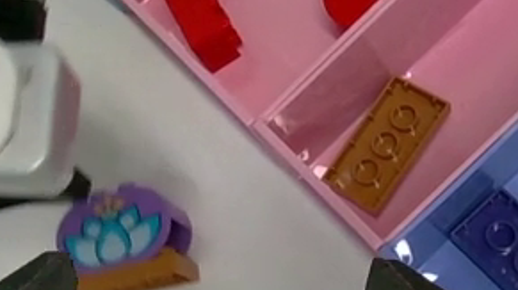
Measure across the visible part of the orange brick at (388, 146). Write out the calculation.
Actual size ≈ 3.3 cm
Opposite edges: (360, 126), (413, 163)
Size in the image = sqrt((413 - 360)^2 + (163 - 126)^2) = 65 px
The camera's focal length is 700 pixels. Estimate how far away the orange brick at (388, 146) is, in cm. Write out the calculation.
Depth = focal length * actual size / size in the image = 700 * 3.3 / 65 = 35.5 cm
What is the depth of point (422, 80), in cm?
34.9
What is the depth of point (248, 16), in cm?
39.1
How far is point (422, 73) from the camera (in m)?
0.350
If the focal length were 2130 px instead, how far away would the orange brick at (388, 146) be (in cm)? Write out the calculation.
Depth = focal length * actual size / size in the image = 2130 * 3.3 / 65 = 108.1 cm
